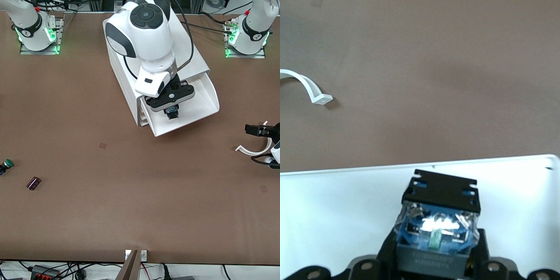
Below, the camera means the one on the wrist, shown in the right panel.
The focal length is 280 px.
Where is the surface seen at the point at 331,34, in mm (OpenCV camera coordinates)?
(-155, -187, 527)

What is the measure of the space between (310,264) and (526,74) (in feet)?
1.20

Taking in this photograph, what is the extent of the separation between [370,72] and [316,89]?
0.10m

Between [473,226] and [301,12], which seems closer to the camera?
[473,226]

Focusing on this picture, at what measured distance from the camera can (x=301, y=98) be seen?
1.751 feet

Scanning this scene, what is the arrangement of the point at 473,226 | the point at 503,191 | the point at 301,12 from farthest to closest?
the point at 301,12, the point at 503,191, the point at 473,226

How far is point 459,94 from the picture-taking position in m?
0.45

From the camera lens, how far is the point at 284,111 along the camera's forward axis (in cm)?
54.2

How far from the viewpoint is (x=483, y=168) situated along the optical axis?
0.721 feet

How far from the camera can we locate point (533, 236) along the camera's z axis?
0.700 feet

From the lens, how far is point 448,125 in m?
0.45

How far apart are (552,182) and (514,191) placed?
0.03m

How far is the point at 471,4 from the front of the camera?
451 mm

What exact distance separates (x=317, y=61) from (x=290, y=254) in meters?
0.36

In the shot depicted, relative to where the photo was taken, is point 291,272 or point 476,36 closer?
point 291,272

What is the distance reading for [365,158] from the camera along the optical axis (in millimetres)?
485

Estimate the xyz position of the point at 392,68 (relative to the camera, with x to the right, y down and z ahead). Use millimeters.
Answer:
(-44, -119, 484)

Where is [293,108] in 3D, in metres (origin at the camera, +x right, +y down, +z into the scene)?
(-0.222, -0.055, 0.537)

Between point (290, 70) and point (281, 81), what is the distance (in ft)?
0.09

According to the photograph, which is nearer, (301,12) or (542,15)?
(542,15)

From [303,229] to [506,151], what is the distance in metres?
0.28

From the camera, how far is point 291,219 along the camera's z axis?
279 mm

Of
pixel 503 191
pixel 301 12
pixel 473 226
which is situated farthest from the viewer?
pixel 301 12
